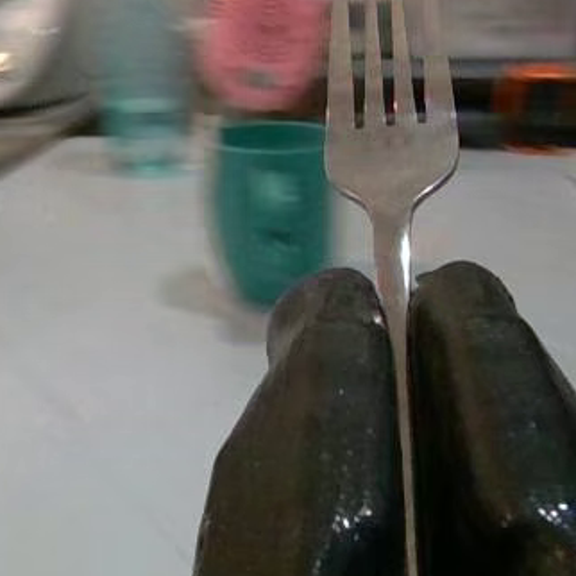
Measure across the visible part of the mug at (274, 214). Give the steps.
Actual size ≈ 6.4 cm
Opposite edges: (210, 214), (330, 214)
Size in pixels = 330 - 210 = 120 px
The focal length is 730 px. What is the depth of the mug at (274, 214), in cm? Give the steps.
Distance = focal length · actual size / size in pixels = 730 · 6.4 / 120 = 38.9 cm
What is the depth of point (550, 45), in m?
0.839
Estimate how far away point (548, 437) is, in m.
0.062
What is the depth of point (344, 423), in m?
0.064
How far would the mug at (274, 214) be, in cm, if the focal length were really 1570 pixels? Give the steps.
Distance = focal length · actual size / size in pixels = 1570 · 6.4 / 120 = 83.7 cm
